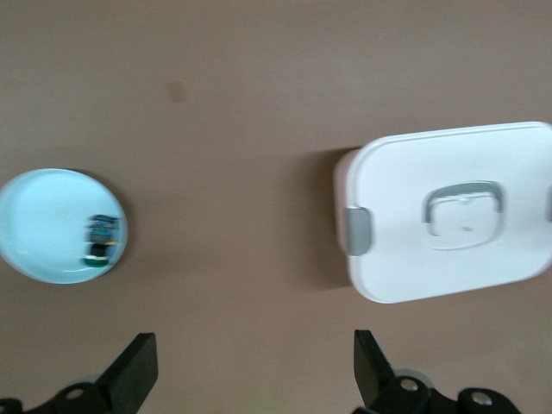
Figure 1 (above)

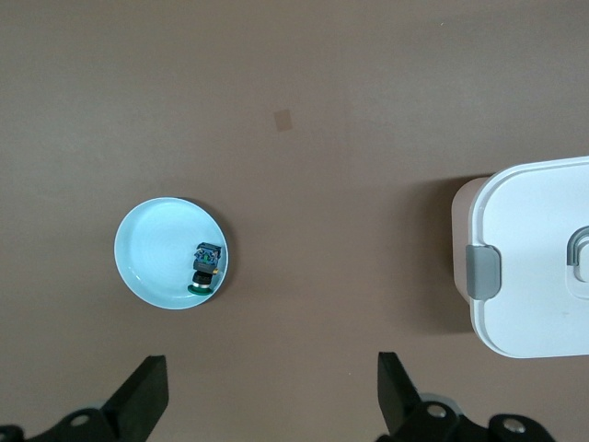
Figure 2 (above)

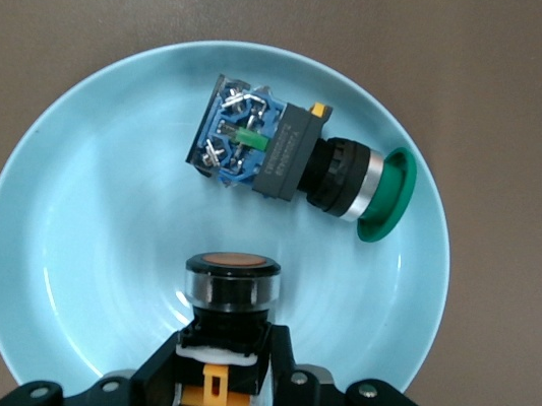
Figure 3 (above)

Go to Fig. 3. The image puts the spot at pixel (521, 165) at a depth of 18 cm.
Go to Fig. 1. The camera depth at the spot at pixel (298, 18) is 52 cm.
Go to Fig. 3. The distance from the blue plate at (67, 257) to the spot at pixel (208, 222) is 6 cm.
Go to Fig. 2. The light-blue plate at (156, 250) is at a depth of 59 cm.
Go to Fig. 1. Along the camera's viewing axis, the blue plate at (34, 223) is 52 cm out.
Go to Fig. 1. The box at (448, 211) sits 46 cm from the camera.
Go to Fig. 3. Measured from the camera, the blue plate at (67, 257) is 17 cm away.
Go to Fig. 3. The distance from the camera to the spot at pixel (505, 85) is 17 cm.
